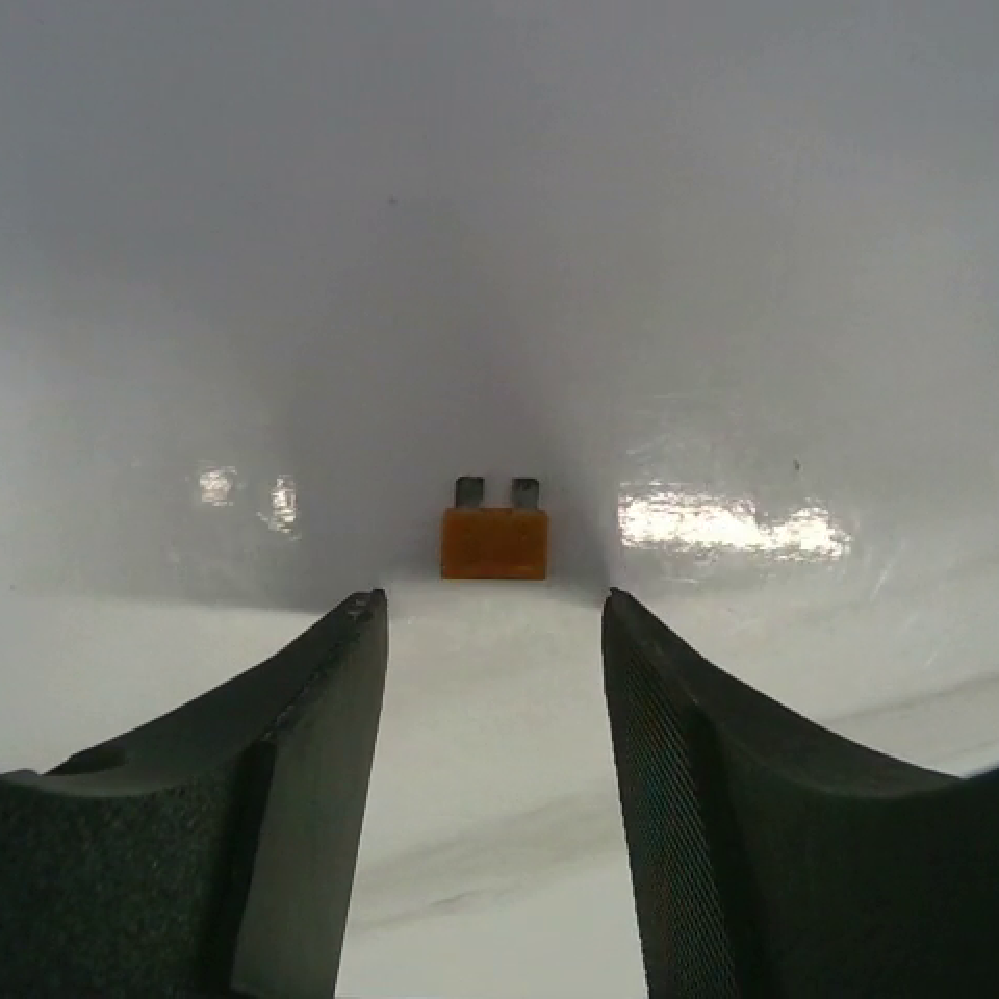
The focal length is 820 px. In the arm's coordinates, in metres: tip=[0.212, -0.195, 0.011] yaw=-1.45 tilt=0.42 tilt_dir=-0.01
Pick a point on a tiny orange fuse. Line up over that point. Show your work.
Tiny orange fuse: pixel (490, 542)
Where the gripper would land: (459, 590)
Offset right in the picture ≈ 0.006 m
Offset up in the picture ≈ 0.012 m
Picture right, in the arm's axes = (cos(yaw), sin(yaw)) = (cos(-1.45), sin(-1.45)) = (0.121, -0.993)
Picture up, in the arm's axes = (-sin(yaw), cos(yaw)) = (0.993, 0.121)
Move = offset right × picture right + offset up × picture up = 0.006 × (0.121, -0.993) + 0.012 × (0.993, 0.121) = (0.013, -0.005) m
Goal = tip + move = (0.212, -0.195) + (0.013, -0.005) = (0.225, -0.200) m
Length of the move = √(0.013² + (-0.005)²) = 0.014 m
Already lined up (within 0.02 m)? 0.014 < 0.02, so yes
